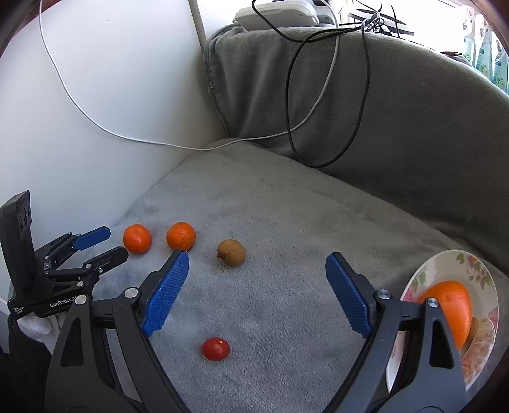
When the grey plush cushion at <286, 238> is the comparison point, does the smooth red cherry tomato at <215, 348> sit closer to the camera or farther from it?
closer
the spot where the matte brown kiwi at <231, 253> is: what camera-relative move (left/right, up/down, forward/back) gets the smooth red cherry tomato at <215, 348> there?
right: 0.011 metres, then up: 0.076 metres, then forward: 0.058 metres
If the robot picked up the smooth red cherry tomato at <215, 348>, which way would it have to carry it in the image to reach the grey plush cushion at <286, 238>, down or up?
up
For grasp planning: is the width of the matte brown kiwi at <231, 253> less than 0.019 metres? Yes or no?
no
